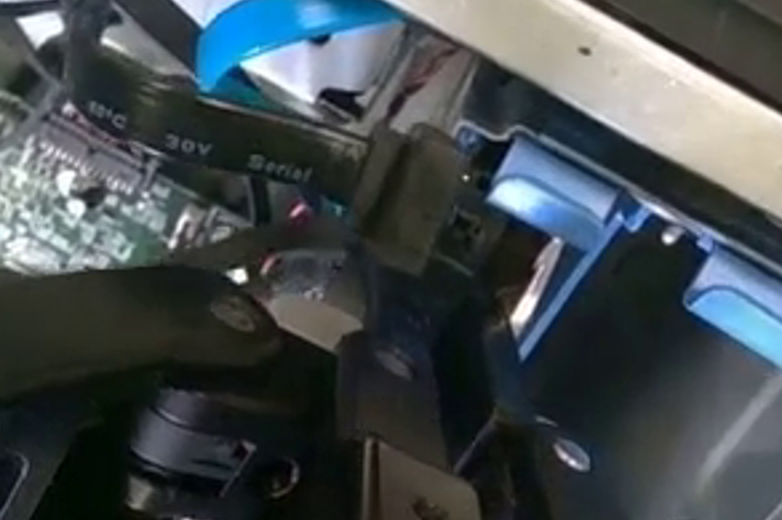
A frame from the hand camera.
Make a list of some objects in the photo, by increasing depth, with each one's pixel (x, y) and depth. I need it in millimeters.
- black cable: [166, 116], 106 mm
- blue plastic latch: [545, 193], 137 mm

